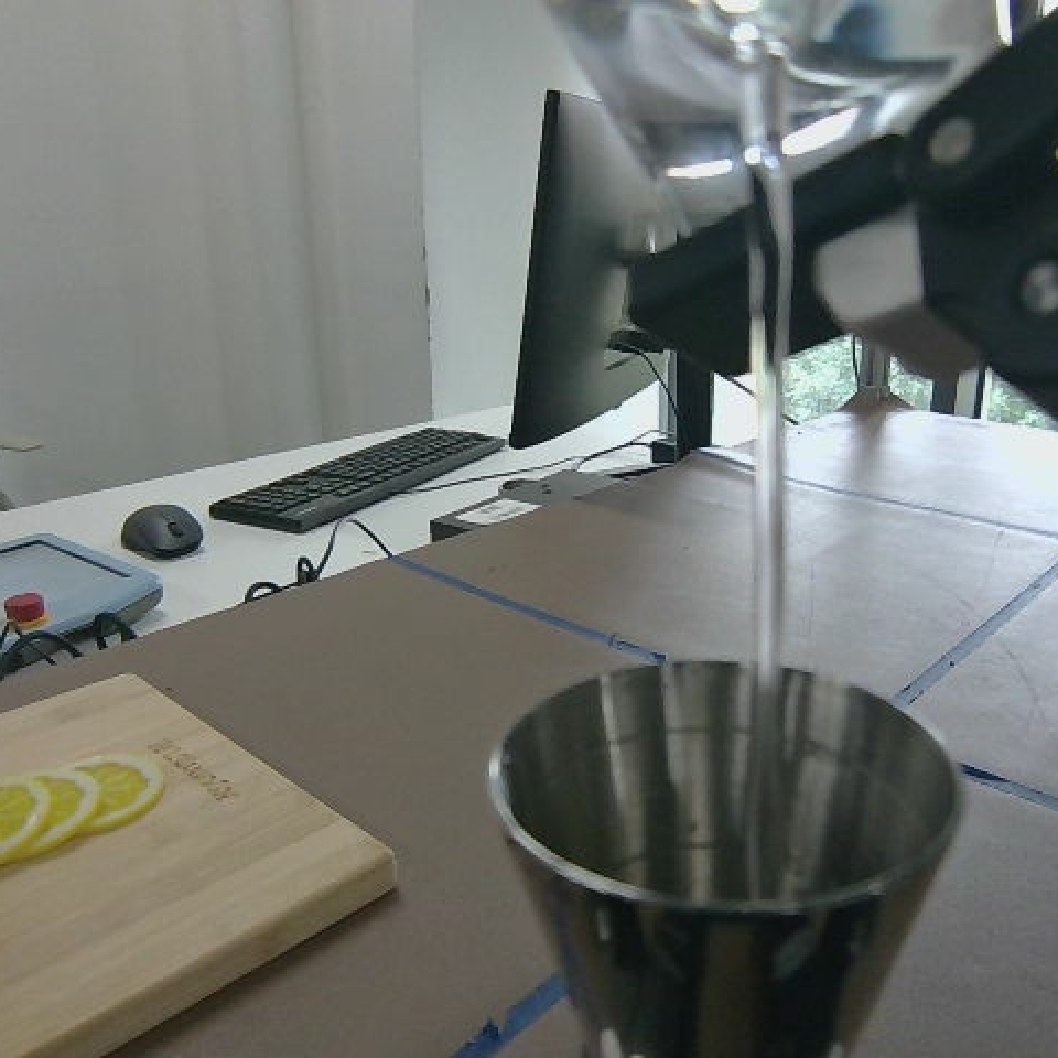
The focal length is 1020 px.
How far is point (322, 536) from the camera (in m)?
1.138
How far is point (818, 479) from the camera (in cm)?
100.8
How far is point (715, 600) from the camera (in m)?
0.713
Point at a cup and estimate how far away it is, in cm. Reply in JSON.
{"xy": [693, 953], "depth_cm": 19.2}
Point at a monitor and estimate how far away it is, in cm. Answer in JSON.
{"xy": [585, 353], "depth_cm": 104.8}
